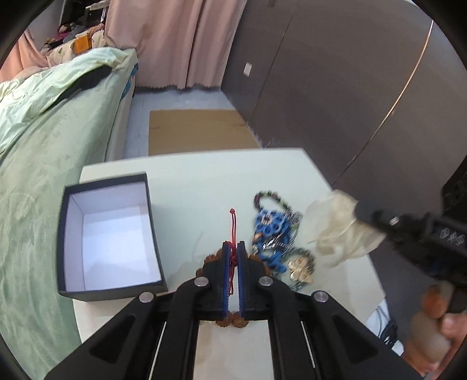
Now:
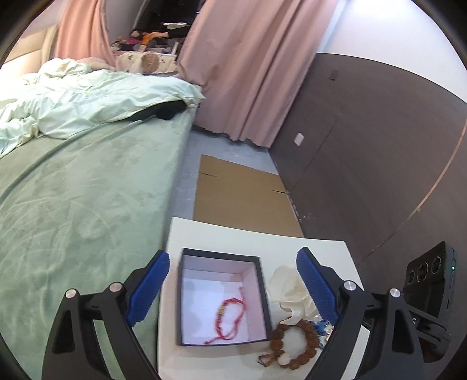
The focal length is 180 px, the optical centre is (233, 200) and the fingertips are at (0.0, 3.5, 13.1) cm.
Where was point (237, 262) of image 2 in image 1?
[131, 185]
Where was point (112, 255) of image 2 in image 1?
[36, 224]
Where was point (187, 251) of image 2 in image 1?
[72, 189]
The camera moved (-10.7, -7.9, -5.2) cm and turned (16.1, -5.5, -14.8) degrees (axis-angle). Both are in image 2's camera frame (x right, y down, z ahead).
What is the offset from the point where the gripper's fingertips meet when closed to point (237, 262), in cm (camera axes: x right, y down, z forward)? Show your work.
Same point in image 1: (131, 185)
Lens distortion: too large to triangulate
Estimated depth ≈ 23.7 cm
Right of the camera ≈ 0.5 cm
Down from the camera ≈ 8.5 cm
From the fingertips = (right, down, depth) - fingertips = (0.5, 8.5, 23.7) - (0.0, 3.5, 13.1) = (0.5, 5.0, 10.6) cm
Would closing now pinch that exact spot? no
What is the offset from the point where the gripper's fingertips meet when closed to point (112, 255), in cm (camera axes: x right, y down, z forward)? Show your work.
Same point in image 1: (36, 224)
Lens distortion: too large to triangulate
Estimated depth ≈ 21.3 cm
Right of the camera ≈ -18.0 cm
Down from the camera ≈ 8.2 cm
From the fingertips = (right, down, depth) - fingertips = (-18.0, 8.2, 21.3) - (0.0, 3.5, 13.1) = (-18.0, 4.7, 8.2) cm
Would closing now pinch that exact spot? no
